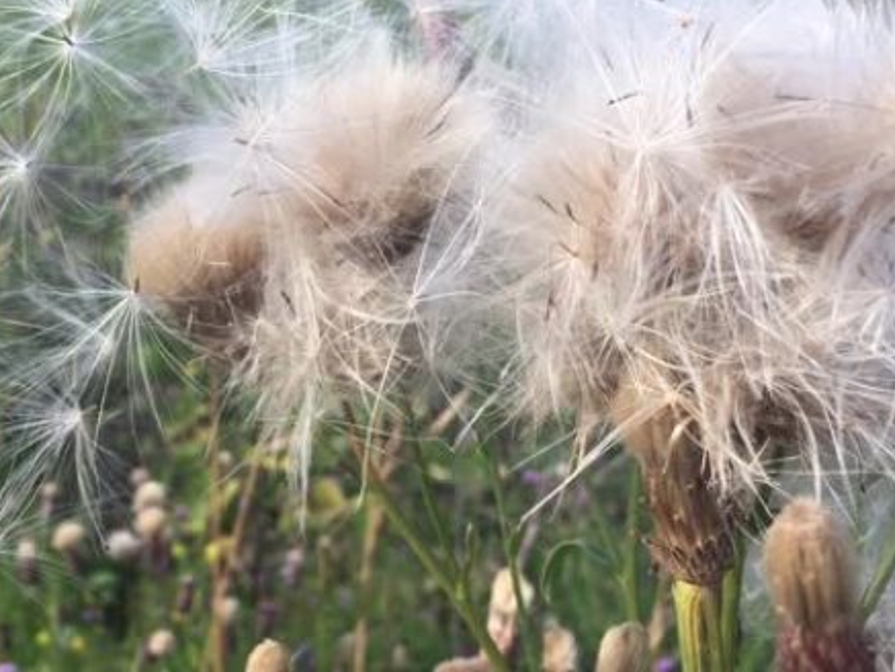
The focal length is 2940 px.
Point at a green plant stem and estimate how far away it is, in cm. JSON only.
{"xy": [439, 574], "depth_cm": 29.7}
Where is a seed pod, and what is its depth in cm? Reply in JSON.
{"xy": [680, 498], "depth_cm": 27.0}
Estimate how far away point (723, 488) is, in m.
0.264
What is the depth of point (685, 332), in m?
0.266
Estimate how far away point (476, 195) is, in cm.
28.1
